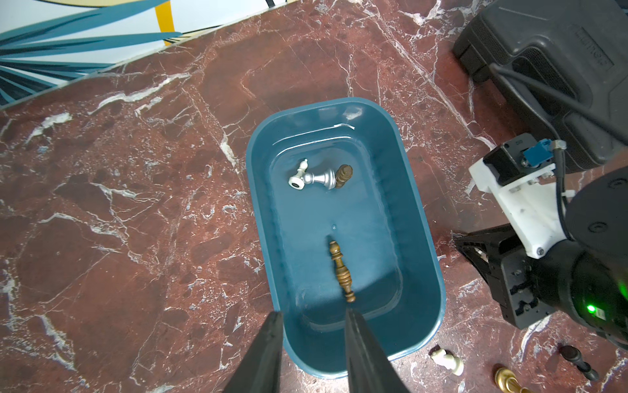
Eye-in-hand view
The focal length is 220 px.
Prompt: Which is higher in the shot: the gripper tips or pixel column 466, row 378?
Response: In the shot, the gripper tips appear higher than pixel column 466, row 378.

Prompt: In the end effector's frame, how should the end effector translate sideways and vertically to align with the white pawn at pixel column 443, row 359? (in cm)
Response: The sideways and vertical offset from the gripper's axis to the white pawn at pixel column 443, row 359 is 15.6 centimeters right and 19.5 centimeters down.

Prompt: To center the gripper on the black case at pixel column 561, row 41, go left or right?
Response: Right, no doubt.

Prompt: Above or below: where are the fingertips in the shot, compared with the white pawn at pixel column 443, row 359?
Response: The fingertips appear above the white pawn at pixel column 443, row 359 in the shot.

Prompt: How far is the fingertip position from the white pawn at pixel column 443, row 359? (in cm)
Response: The fingertips are 26.5 centimeters from the white pawn at pixel column 443, row 359.

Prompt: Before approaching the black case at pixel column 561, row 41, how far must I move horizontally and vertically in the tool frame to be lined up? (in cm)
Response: The sideways and vertical offset from the gripper's axis to the black case at pixel column 561, row 41 is 31.1 centimeters right and 12.4 centimeters up.

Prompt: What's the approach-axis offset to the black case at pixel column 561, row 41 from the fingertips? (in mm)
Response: Roughly 264 millimeters ahead of the tips.

